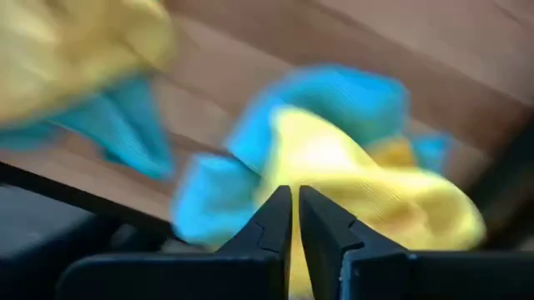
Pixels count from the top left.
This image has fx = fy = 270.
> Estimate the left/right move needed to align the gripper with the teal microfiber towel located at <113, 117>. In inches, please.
5.2 inches left
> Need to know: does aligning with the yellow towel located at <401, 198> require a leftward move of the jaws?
No
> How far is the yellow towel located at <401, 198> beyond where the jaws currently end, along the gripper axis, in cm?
3.8 centimetres
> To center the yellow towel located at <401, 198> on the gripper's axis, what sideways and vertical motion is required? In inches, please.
2.5 inches right; 0.9 inches down
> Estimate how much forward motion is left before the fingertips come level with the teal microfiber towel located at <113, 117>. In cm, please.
10.4 centimetres
